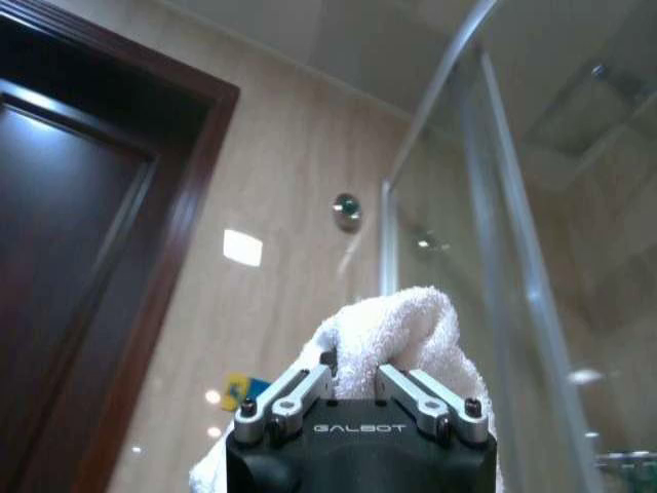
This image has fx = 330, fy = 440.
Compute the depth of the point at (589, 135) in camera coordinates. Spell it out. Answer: One hundred twenty-three centimetres.
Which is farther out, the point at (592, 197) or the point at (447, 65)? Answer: The point at (592, 197).
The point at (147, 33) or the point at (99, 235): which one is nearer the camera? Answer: The point at (99, 235).
